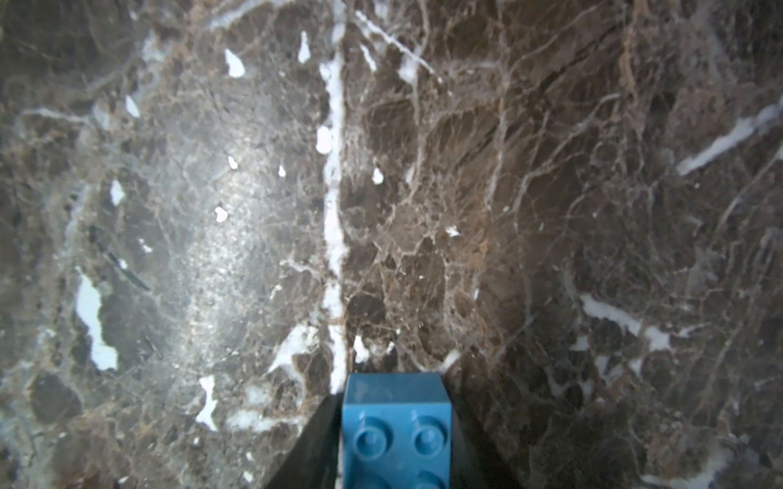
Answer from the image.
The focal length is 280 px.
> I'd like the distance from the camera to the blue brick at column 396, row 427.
About 7.8 cm
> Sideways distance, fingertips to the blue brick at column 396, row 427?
0.2 cm to the right
